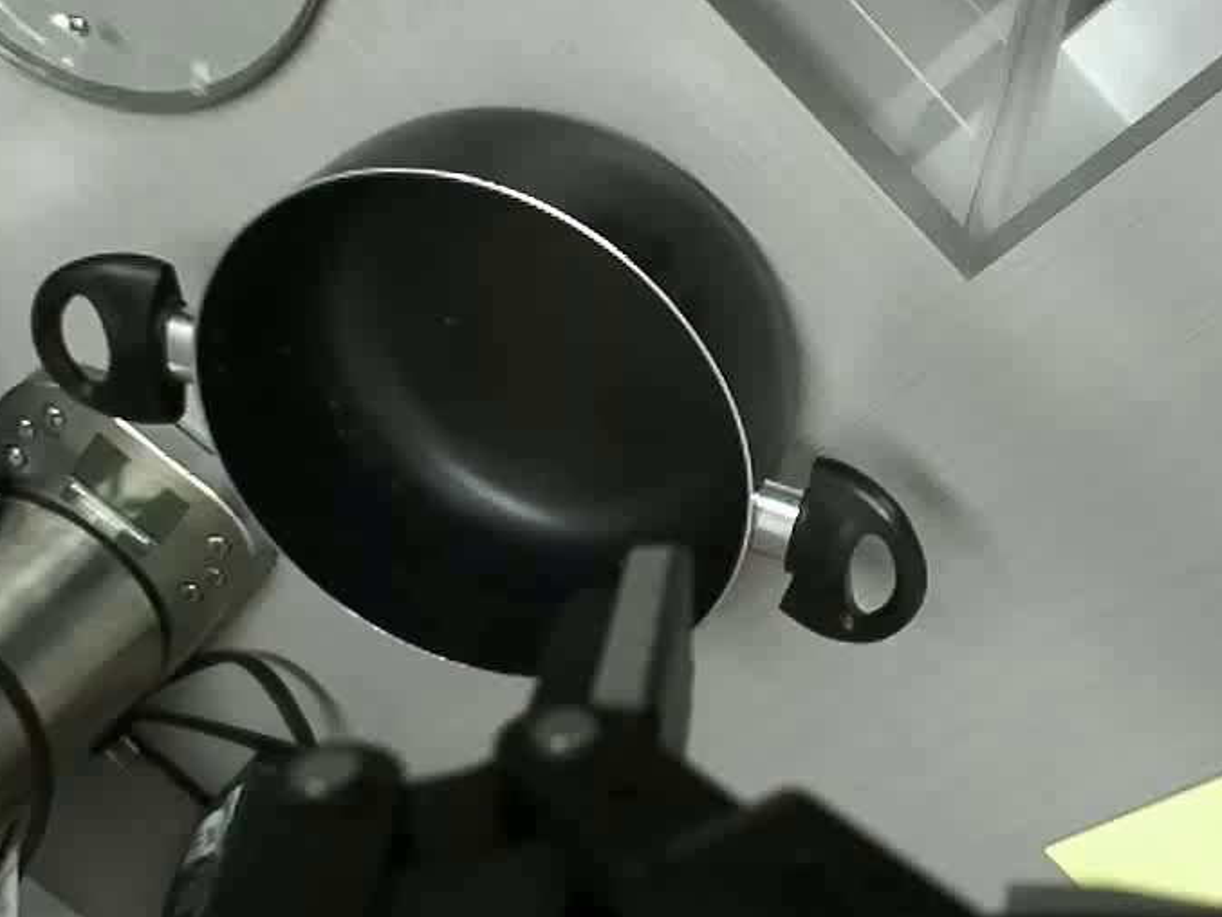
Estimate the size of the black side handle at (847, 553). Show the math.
Real size: about 5.4 cm
Edges: (792, 536), (926, 578)
Size in pixels = sqrt((926 - 792)^2 + (578 - 536)^2) = 140 px
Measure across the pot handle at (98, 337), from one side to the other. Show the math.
Real size: about 5.8 cm
Edges: (33, 337), (165, 337)
Size in pixels = 165 - 33 = 132 px
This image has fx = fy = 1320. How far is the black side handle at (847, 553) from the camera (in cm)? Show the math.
Depth = focal length * real size / size in pixels = 1320 * 5.4 / 140 = 50.9 cm
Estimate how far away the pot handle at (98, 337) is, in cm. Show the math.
Depth = focal length * real size / size in pixels = 1320 * 5.8 / 132 = 58.0 cm
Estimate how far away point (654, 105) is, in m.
0.547
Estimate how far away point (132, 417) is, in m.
0.573
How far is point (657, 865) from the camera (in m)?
0.095
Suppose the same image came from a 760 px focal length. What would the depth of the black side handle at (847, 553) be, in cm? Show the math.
Depth = focal length * real size / size in pixels = 760 * 5.4 / 140 = 29.3 cm
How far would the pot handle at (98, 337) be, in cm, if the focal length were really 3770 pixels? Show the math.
Depth = focal length * real size / size in pixels = 3770 * 5.8 / 132 = 165.7 cm
